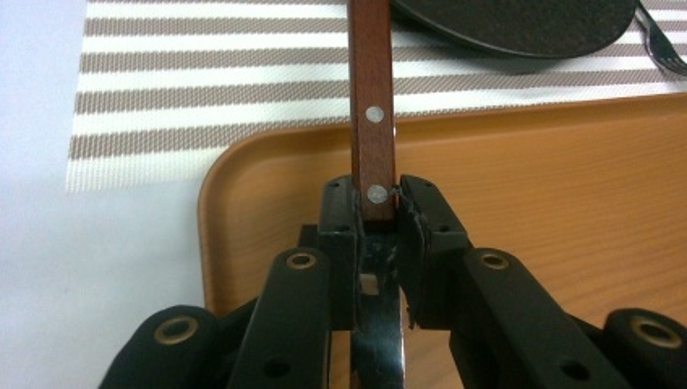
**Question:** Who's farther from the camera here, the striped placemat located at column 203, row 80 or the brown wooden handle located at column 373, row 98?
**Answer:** the striped placemat

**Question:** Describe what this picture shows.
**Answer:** A black gripper holds a brown-handled utensil above a wood-coloured tray, with a striped placemat, a dark rounded object and part of a fork behind it.

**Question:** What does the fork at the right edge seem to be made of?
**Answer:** Shiny metal

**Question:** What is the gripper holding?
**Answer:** A utensil with a riveted brown handle

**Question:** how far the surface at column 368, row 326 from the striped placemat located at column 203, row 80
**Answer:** 140 mm

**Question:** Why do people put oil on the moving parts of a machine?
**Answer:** Oil reduces friction, so the parts move smoothly and wear out more slowly.

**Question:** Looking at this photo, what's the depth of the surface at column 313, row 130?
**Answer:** 150 mm

